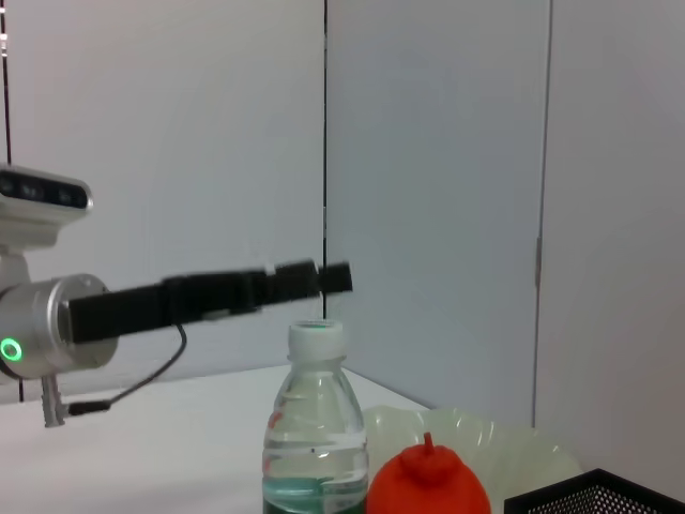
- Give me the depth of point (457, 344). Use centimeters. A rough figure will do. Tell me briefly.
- In camera coordinates, point (457, 344) has a depth of 72 centimeters.
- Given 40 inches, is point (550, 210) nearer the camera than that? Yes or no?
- Yes.
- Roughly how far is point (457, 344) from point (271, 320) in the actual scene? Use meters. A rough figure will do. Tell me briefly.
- Between point (457, 344) and point (271, 320), the distance is 0.31 meters.
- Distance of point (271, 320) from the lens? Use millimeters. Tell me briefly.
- From the viewpoint of this photo, point (271, 320) is 926 millimeters away.
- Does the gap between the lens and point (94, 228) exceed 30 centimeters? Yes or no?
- Yes.
